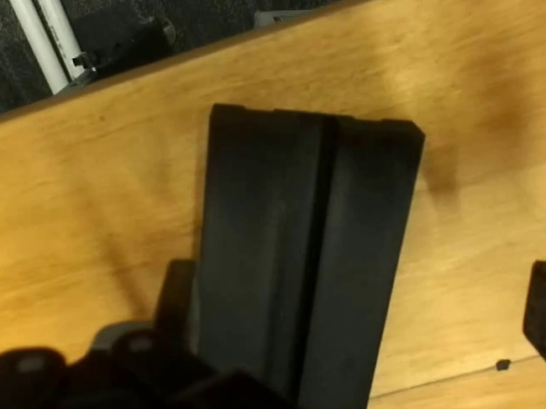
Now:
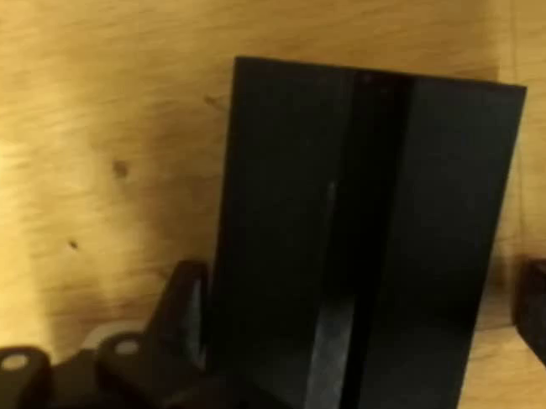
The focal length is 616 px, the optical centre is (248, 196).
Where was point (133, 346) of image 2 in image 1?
on the gripper
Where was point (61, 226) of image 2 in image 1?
out of view
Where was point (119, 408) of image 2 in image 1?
on the gripper
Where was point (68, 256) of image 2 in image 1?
out of view
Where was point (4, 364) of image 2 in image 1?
on the gripper
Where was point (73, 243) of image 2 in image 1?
out of view
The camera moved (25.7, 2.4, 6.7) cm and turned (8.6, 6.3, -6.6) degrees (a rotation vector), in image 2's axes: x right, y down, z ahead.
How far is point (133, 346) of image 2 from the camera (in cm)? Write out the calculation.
Match in image 1: it moves with the camera, so can't triangulate
Estimated depth ≈ 11.2 cm
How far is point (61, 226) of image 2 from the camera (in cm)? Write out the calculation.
Match in image 1: out of view, so can't triangulate
Estimated depth ≈ 15.1 cm
